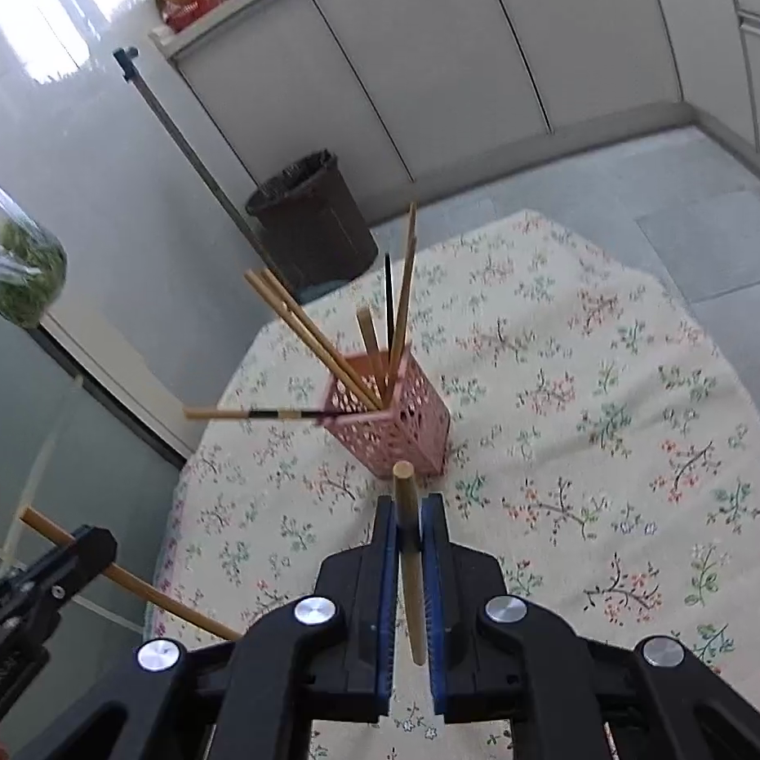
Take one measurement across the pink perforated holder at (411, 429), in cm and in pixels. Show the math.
True span ≈ 10.0 cm
Edges: (342, 444), (442, 402)
Apparent span = √((442 - 342)² + (444 - 402)²) = 108 px
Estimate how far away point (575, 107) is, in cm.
114.0
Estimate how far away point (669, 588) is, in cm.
29.8
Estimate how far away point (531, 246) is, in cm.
59.7
